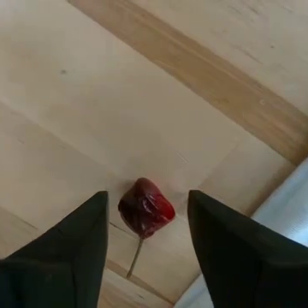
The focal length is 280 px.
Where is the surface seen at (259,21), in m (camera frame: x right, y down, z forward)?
(0.033, -0.041, 0.090)

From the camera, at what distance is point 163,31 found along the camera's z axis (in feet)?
0.298

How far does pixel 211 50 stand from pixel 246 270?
0.067 meters

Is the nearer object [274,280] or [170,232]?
[274,280]

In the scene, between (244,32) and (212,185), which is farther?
(212,185)

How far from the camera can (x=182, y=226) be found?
4.80 inches

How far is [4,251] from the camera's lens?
13.0cm

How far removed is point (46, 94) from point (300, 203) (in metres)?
0.100

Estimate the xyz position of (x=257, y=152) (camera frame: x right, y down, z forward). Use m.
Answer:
(0.038, 0.000, 0.108)

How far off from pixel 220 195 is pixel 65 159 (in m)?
0.064

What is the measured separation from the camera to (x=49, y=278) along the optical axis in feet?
0.142

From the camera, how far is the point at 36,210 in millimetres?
120

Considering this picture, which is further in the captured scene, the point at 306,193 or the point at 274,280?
the point at 306,193

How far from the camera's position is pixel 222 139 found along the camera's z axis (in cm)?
10.6

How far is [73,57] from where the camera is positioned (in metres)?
0.094

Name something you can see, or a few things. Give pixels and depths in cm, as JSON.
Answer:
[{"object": "small dark-red stemmed cherry", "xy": [145, 209], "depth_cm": 10.1}]

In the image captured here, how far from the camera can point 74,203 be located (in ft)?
0.388
